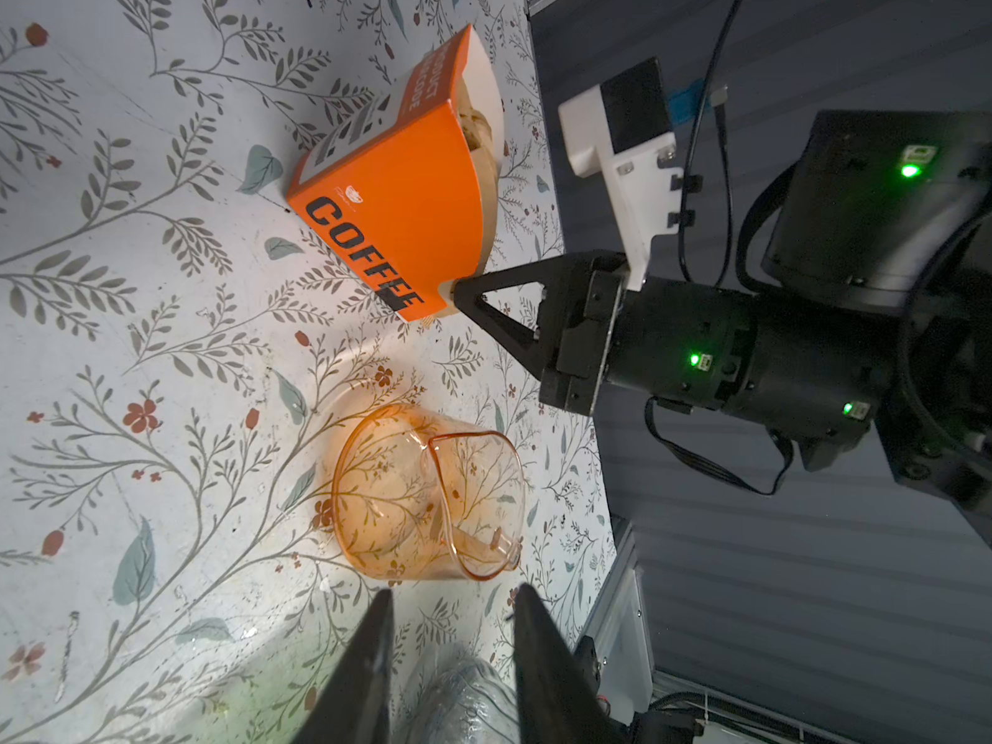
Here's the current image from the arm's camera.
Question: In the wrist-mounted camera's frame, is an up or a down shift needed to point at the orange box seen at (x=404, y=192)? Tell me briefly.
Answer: Up, as the camera sees it.

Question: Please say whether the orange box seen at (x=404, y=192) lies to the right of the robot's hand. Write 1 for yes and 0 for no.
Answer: 0

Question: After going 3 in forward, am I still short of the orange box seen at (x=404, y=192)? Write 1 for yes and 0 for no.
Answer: 1

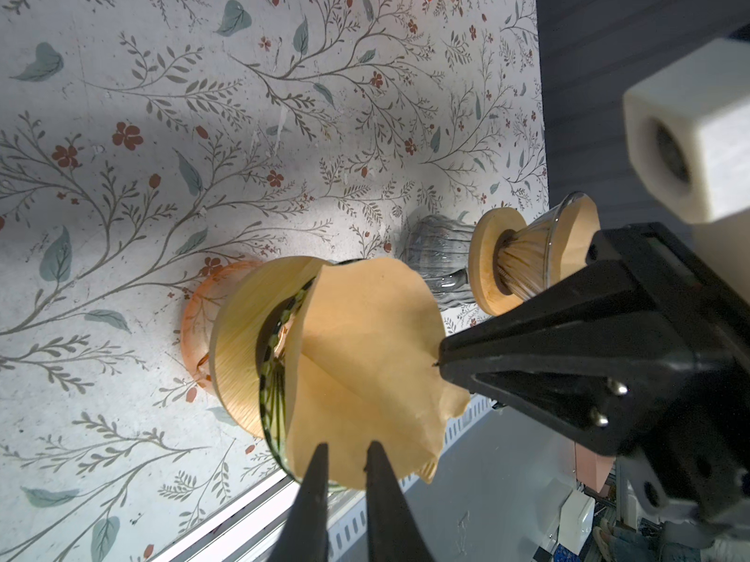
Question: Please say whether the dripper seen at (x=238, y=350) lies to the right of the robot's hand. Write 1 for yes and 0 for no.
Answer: 0

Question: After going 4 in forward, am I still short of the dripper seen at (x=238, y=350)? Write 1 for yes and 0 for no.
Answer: 0

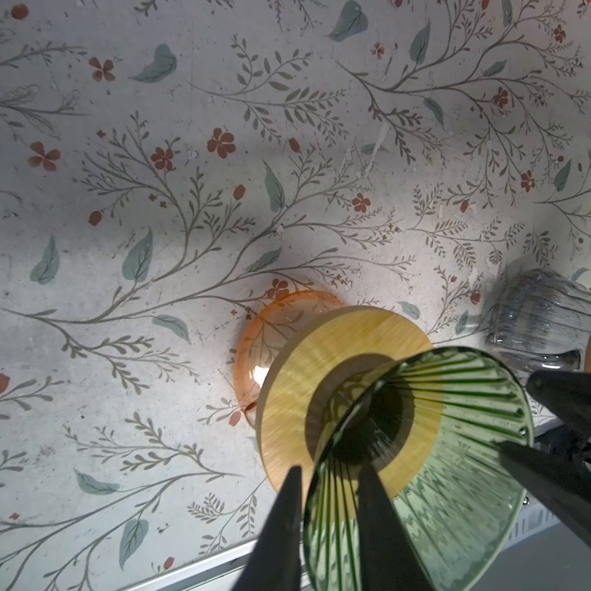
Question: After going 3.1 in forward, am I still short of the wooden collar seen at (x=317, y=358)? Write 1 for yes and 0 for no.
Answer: 0

